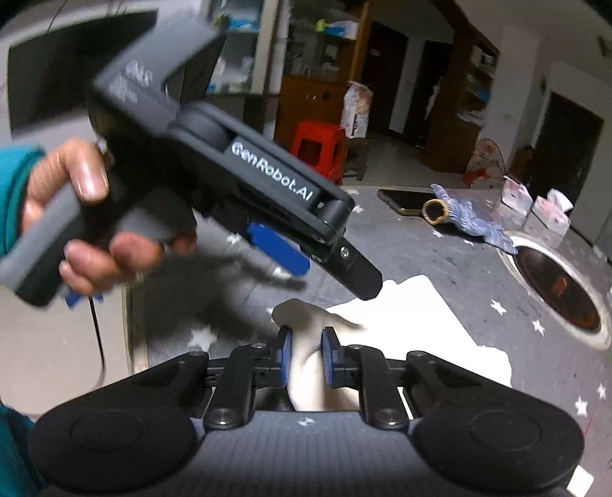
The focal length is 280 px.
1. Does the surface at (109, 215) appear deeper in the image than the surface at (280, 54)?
No
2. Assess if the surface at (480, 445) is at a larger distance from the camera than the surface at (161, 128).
No
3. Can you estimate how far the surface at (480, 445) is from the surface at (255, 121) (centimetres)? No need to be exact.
196 cm
